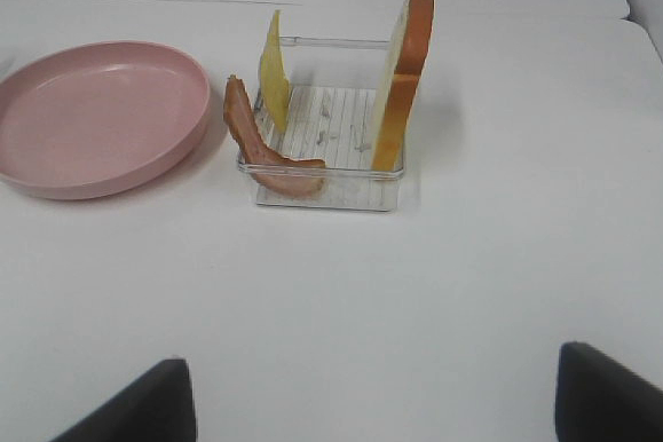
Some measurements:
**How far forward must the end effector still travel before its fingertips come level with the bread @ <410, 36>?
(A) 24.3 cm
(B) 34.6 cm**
B

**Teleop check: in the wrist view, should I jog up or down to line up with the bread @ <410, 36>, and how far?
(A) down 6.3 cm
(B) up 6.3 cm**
B

